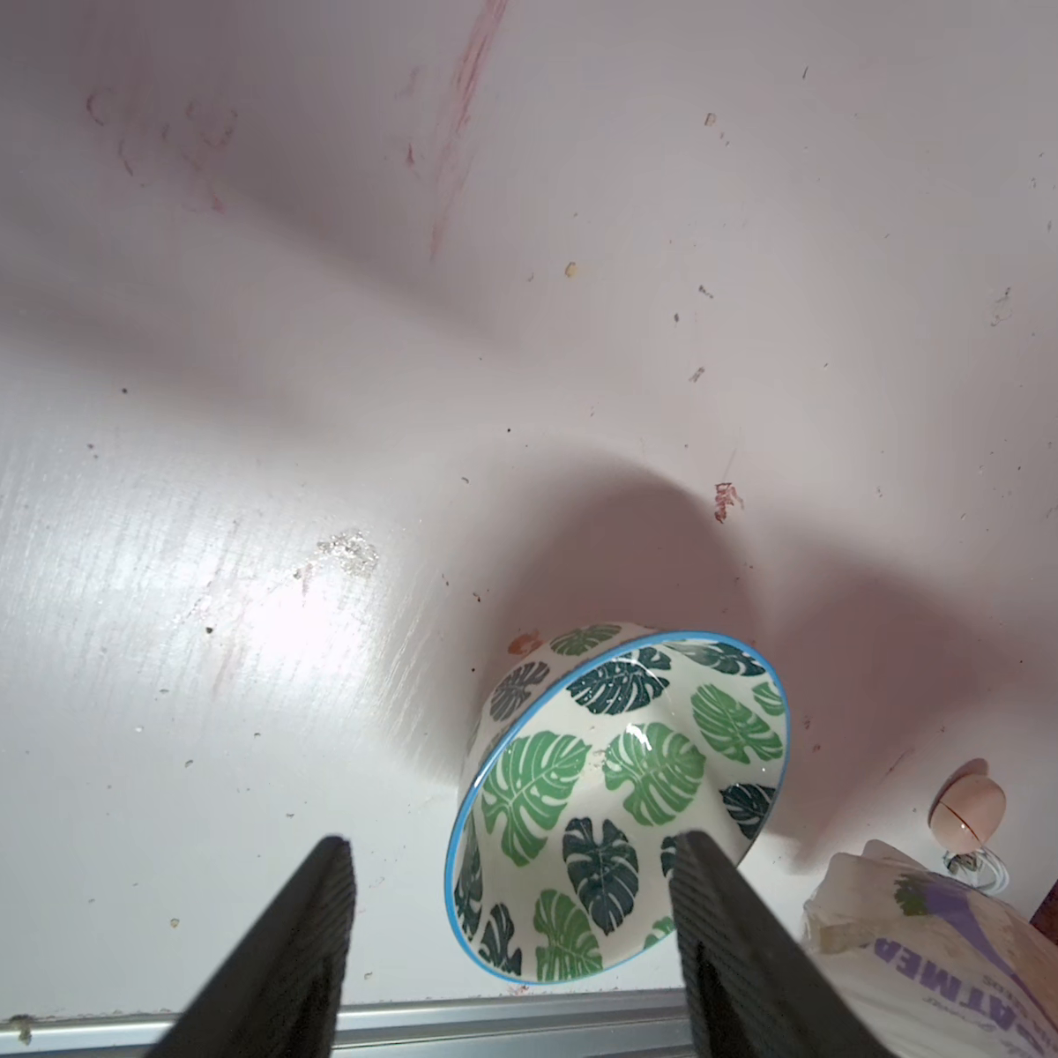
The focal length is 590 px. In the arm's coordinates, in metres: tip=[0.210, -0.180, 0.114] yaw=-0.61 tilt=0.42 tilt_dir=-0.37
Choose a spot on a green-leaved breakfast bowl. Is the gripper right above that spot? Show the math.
Green-leaved breakfast bowl: pixel (629, 743)
Spot straight below the gripper: (380, 582)
Offset right in the picture ≈ 0.087 m
Offset up in the picture ≈ -0.076 m
Picture right, in the arm's axes = (cos(yaw), sin(yaw)) = (cos(-0.61), sin(-0.61)) = (0.820, -0.573)
Picture up, in the arm's axes = (-sin(yaw), cos(yaw)) = (0.573, 0.820)
Move = offset right × picture right + offset up × picture up = 0.087 × (0.820, -0.573) + (-0.076) × (0.573, 0.820) = (0.028, -0.112) m
Goal = tip + move = (0.210, -0.180) + (0.028, -0.112) = (0.238, -0.292) m
Distance to move = √(0.028² + (-0.112)²) = 0.115 m
Lined up (within 0.02 m)? 0.115 ≥ 0.02, so no
